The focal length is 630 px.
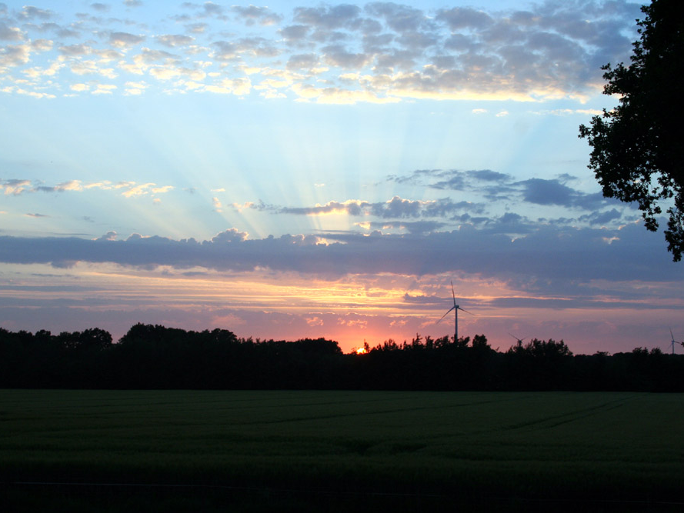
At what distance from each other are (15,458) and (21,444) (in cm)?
454

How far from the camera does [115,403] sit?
2274 inches

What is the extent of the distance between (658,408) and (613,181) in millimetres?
44840

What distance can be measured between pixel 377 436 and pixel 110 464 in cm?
1221

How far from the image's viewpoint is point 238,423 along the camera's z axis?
1367 inches

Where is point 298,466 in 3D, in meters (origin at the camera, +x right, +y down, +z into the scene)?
(-1.18, 5.73, 17.10)

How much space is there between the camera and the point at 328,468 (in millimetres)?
16808

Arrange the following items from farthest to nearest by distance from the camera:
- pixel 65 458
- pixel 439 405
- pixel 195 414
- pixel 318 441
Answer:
pixel 439 405
pixel 195 414
pixel 318 441
pixel 65 458

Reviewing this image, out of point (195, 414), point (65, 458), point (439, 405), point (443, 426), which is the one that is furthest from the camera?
point (439, 405)

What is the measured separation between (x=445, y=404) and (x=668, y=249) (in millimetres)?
45523

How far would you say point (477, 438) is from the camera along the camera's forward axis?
2664 cm

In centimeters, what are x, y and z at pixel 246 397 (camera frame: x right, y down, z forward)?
(-1196, 1764, 7836)

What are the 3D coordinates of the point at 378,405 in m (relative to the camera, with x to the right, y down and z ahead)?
(3.37, 13.99, 58.94)

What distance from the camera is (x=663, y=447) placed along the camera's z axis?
23638mm

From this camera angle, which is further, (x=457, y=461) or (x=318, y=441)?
(x=318, y=441)

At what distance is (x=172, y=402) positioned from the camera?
199 ft

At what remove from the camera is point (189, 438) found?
25715 millimetres

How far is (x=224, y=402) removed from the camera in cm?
6314

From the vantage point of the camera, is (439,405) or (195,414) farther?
(439,405)

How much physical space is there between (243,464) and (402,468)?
4375 mm

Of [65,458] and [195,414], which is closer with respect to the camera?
[65,458]

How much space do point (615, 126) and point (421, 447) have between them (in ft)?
42.4

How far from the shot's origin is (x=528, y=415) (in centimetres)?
4423
